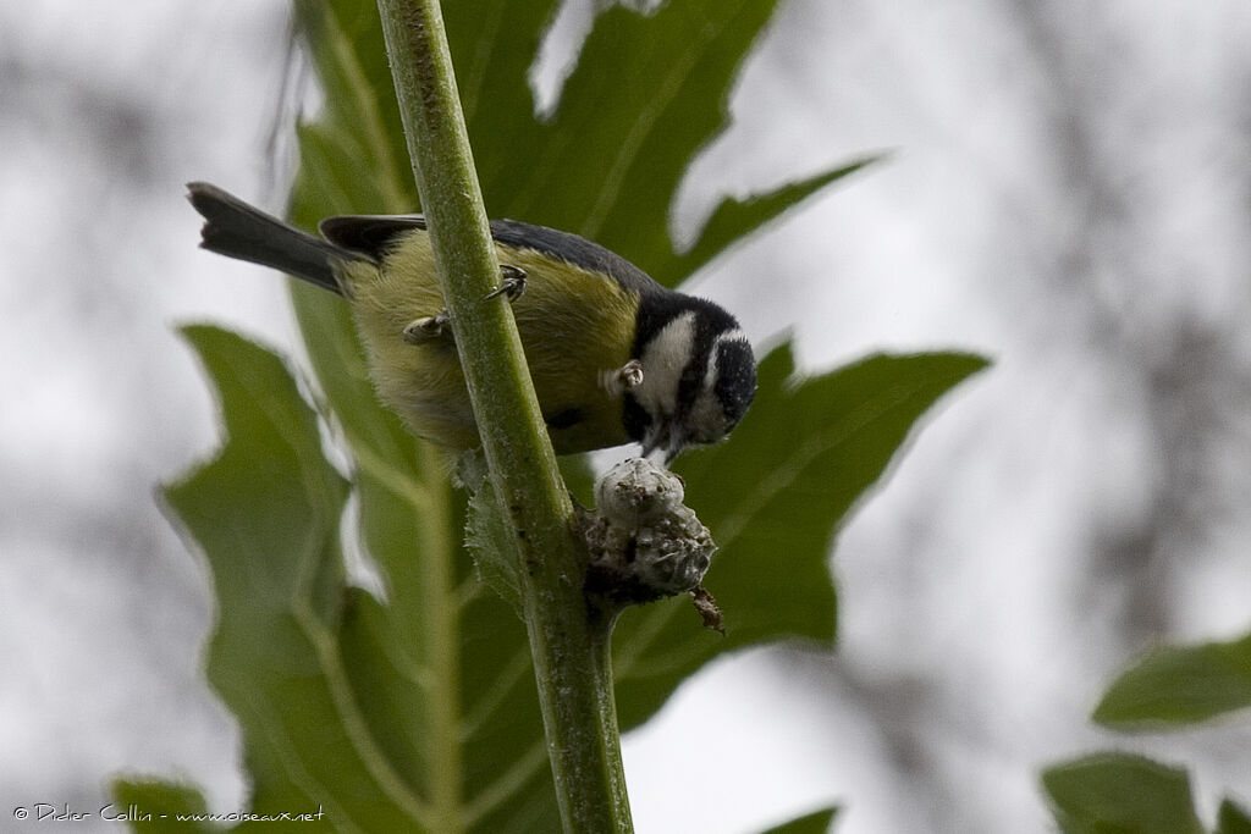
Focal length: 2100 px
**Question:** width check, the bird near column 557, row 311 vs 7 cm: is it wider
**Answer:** no

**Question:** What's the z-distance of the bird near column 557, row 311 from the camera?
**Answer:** 38.9 cm

